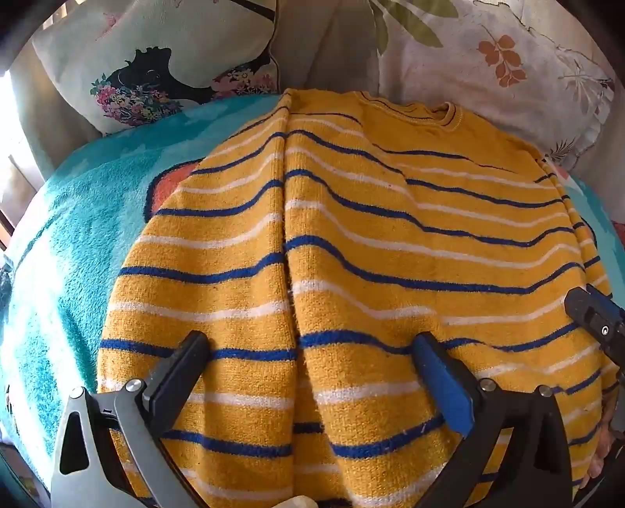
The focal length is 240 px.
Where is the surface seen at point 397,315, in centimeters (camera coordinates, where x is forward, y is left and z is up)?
(10.2, -3.9, -2.4)

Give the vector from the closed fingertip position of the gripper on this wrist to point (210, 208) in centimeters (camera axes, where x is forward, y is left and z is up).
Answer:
(0.1, 5.9, 6.7)

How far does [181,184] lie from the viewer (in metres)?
0.14

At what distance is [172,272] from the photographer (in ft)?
0.36

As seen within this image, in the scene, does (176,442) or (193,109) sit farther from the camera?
(193,109)

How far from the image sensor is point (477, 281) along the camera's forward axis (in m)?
0.12

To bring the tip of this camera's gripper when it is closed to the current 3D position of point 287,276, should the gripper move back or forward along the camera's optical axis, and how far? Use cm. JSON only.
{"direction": "back", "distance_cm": 3.5}

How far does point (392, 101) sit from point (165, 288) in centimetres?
33.5

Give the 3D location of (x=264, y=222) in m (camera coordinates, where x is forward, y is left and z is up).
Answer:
(0.109, 0.021, 0.018)

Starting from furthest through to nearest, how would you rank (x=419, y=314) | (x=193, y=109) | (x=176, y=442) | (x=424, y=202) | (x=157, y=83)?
(x=193, y=109) > (x=157, y=83) > (x=424, y=202) > (x=419, y=314) > (x=176, y=442)

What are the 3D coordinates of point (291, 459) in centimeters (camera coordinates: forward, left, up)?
(6.9, 0.8, -7.6)

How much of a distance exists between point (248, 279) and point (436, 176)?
0.15m

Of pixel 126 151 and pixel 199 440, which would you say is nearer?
pixel 199 440

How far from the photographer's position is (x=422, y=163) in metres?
0.17

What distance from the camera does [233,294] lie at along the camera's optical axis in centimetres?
10.3

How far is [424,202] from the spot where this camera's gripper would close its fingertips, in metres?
0.11

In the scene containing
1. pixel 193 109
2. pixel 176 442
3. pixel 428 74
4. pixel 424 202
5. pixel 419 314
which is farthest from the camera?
pixel 193 109

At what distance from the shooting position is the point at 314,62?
0.823 feet

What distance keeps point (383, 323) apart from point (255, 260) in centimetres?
6.2

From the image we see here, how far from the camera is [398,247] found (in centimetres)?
12.4

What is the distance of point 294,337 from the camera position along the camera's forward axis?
3.37 inches

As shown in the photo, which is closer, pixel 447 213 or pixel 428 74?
pixel 447 213

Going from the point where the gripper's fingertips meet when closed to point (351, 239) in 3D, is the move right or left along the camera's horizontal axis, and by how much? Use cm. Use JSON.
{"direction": "right", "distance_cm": 2.0}

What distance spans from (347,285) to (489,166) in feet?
0.63

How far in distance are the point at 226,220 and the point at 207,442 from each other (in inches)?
4.35

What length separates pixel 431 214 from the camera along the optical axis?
0.14 m

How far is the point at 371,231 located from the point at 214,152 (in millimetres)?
127
